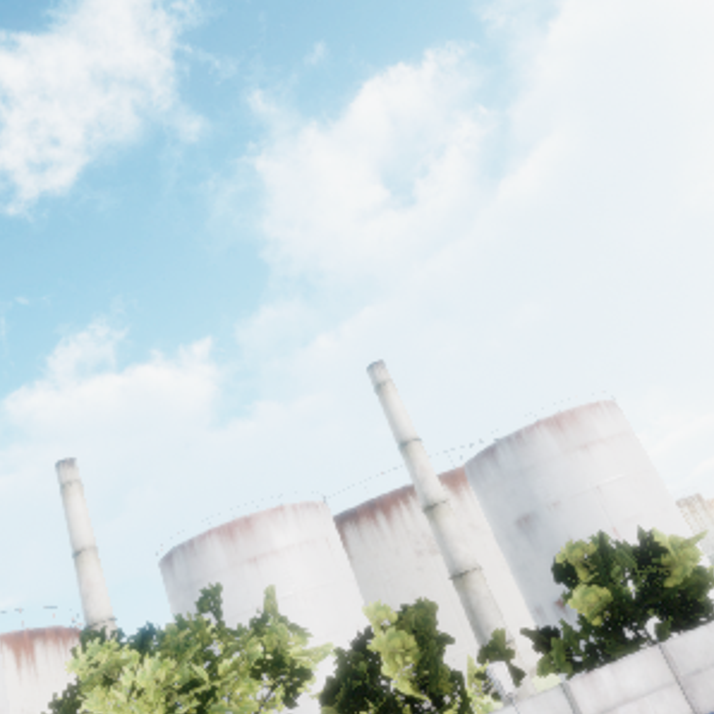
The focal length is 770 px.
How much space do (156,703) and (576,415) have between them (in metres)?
42.5

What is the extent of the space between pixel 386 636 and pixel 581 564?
28.8 ft

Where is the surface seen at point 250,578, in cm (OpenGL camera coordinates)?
(-723, -1435, -5030)

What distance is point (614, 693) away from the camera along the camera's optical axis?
72.2 ft

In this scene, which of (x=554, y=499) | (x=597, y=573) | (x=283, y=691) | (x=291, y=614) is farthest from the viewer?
(x=554, y=499)

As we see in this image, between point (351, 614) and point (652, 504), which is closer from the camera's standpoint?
point (351, 614)

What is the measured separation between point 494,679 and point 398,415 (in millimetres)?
37356

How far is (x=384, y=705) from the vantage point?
2193 cm

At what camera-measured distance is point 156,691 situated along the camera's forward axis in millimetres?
21746

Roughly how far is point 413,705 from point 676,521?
4092cm

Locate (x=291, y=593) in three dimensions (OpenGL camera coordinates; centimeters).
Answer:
(-459, -1518, -5037)

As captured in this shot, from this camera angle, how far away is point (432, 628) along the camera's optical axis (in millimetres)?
24424

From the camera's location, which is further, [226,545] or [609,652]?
[226,545]

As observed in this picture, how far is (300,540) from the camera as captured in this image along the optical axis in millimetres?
52514

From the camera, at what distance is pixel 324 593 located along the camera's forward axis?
51.5 metres

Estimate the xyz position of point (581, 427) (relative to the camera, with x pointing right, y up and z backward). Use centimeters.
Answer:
(1584, -510, -5851)

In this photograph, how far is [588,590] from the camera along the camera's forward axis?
2591 cm

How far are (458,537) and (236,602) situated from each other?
15.6 meters

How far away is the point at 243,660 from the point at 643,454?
42818mm

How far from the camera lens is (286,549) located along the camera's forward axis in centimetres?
5163

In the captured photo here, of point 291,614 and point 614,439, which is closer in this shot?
point 291,614

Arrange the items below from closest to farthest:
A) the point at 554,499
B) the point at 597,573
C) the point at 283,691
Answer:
the point at 283,691
the point at 597,573
the point at 554,499

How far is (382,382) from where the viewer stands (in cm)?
5855
